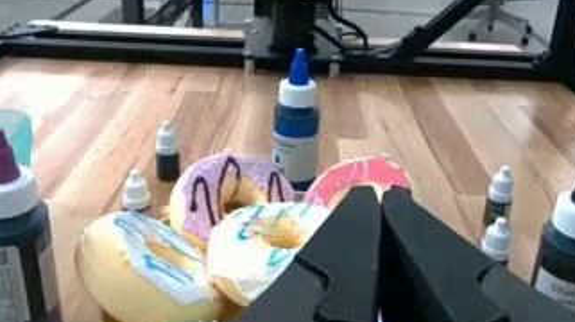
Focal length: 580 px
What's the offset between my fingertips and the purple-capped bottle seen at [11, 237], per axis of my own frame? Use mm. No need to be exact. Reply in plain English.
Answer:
The move is 166 mm left, 95 mm down and 146 mm forward.
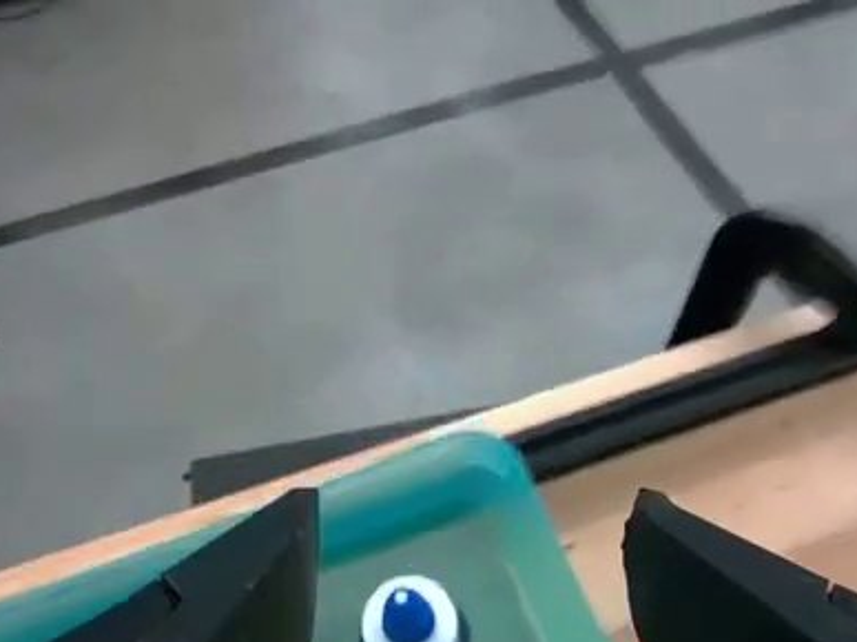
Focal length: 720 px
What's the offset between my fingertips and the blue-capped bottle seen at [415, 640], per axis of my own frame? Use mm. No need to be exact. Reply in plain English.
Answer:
The move is 11 mm left, 72 mm down and 65 mm forward.
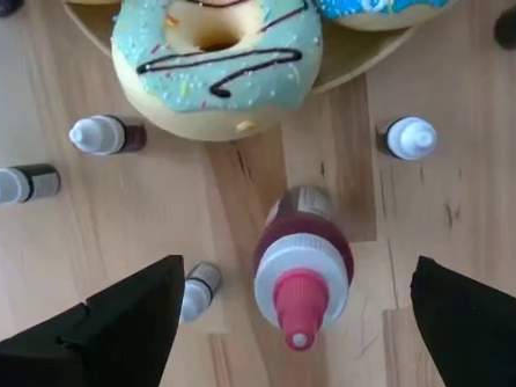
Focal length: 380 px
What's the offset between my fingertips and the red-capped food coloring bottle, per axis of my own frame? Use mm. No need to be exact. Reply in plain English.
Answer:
The move is 1 mm left, 8 mm up and 6 mm back.
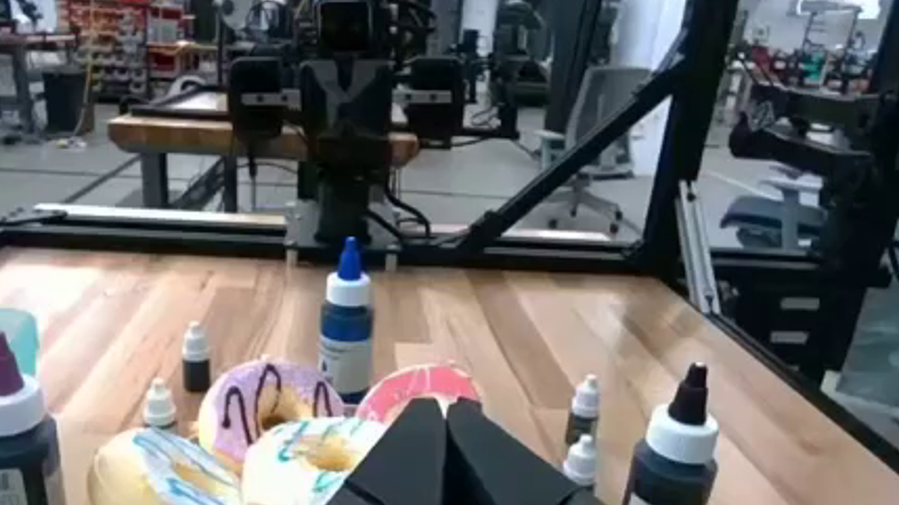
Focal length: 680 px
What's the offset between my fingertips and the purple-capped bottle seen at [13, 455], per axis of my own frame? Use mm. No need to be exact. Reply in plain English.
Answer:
The move is 166 mm left, 94 mm down and 146 mm forward.
